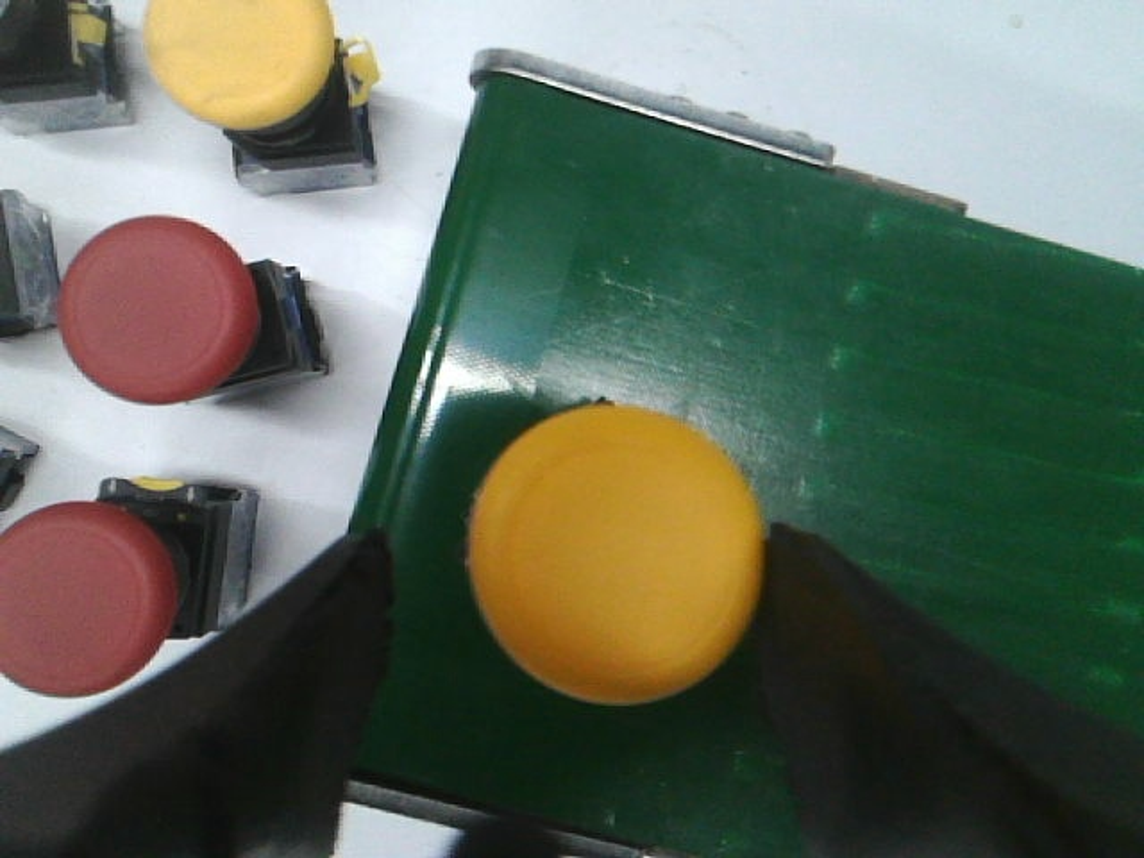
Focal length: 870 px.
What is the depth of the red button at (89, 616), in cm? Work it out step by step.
Real size ≈ 3.7 cm
Edge pixels: (89, 503), (89, 692)
Size in the image = 692 − 503 = 189 px
Distance from the camera = focal length × real size ÷ size in the image = 870 × 3.7 ÷ 189 = 17.0 cm
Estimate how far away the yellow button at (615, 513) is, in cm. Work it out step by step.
Real size ≈ 4.2 cm
Edge pixels: (615, 406), (615, 703)
Size in the image = 703 − 406 = 297 px
Distance from the camera = focal length × real size ÷ size in the image = 870 × 4.2 ÷ 297 = 12.3 cm
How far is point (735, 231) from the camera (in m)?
0.191
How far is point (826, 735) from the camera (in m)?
0.100
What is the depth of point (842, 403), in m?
0.191
